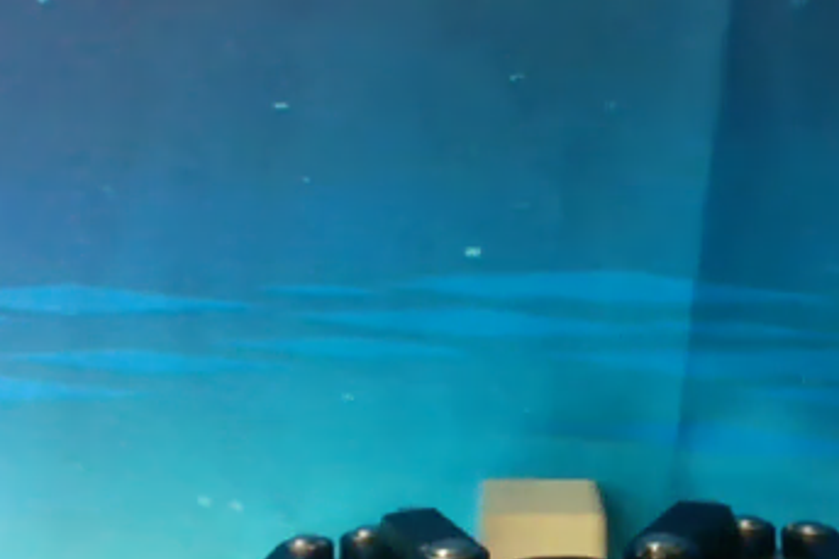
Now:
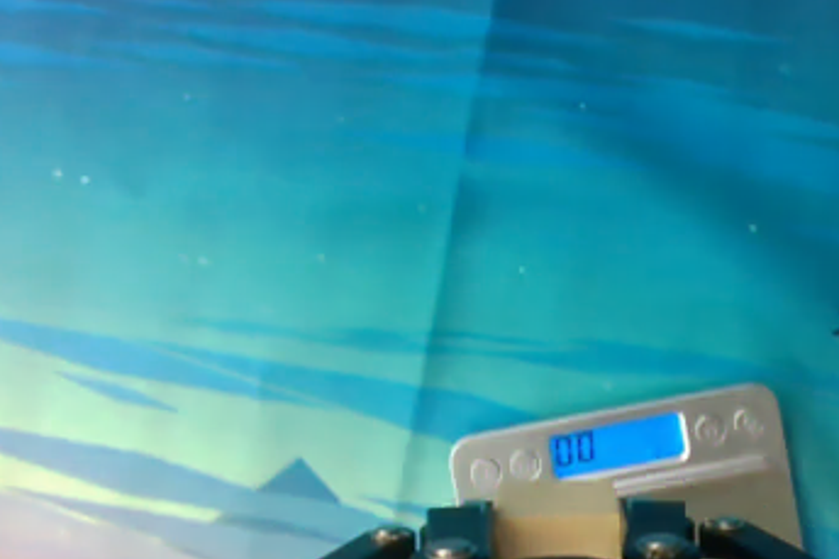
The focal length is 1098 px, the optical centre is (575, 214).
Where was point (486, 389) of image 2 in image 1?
out of view
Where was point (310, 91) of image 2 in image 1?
[487, 380]
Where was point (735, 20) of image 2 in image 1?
out of view
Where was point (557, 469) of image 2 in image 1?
out of view
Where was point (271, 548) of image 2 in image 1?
out of view
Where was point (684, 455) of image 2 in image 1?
out of view
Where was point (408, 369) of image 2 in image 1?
out of view
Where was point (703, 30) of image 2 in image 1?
out of view
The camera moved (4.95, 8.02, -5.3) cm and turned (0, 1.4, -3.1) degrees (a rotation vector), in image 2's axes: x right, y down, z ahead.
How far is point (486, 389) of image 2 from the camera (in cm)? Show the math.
Match in image 1: out of view, so can't triangulate
Depth by eye ≈ 35.0 cm
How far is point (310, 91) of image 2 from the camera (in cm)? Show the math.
Match in image 1: (487, 380)
Lens distortion: small
Corrected for the turn = (487, 380) rotated by (0, -1.4, 3.1) degrees = (451, 375)
Disparity in y = 375 - 91 = 284 px
Pixels from centre = 375 - 214 = 161 px
Depth = (focal length · move down - pixels from centre · move ahead) / disparity = (1098 · 8.02 - 161 · (-5.3)) / 284 = (8805.96 - (-853.3)) / 284 = 9659.26 / 284 = 34.0 cm
